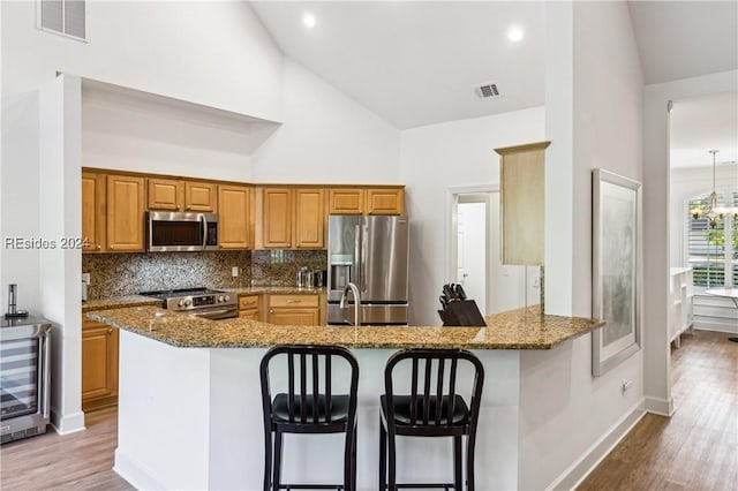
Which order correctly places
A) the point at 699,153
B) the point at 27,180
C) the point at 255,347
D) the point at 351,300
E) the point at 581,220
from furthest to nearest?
the point at 699,153
the point at 351,300
the point at 27,180
the point at 581,220
the point at 255,347

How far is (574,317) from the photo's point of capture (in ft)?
9.40

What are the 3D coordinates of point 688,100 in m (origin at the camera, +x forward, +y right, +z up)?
(4.02, 2.76, 1.25)

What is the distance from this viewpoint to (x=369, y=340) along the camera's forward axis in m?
2.17

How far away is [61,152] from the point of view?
3.62m

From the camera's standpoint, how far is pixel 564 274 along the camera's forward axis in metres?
2.86

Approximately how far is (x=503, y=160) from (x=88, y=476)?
3.33 meters

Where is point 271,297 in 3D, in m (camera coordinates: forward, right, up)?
(5.43, -1.13, -0.61)

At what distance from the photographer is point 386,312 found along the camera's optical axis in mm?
5547

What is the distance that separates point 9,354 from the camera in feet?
11.3

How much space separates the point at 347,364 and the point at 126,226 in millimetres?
3307

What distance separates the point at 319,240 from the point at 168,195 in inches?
71.1

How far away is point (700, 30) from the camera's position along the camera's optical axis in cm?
350

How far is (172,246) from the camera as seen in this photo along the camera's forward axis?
4949 millimetres

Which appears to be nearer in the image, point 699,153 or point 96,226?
point 96,226

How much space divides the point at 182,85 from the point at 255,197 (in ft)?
5.01

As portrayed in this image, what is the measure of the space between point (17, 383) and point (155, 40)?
330cm

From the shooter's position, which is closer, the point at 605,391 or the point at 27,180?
the point at 605,391

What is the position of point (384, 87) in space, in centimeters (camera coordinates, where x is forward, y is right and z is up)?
(554, 18, 188)

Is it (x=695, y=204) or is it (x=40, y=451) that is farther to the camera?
(x=695, y=204)

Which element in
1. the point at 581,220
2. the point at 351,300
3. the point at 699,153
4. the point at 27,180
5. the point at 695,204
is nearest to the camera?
the point at 581,220

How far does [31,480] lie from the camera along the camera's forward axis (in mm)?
2873

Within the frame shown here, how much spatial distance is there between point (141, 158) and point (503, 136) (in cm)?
395
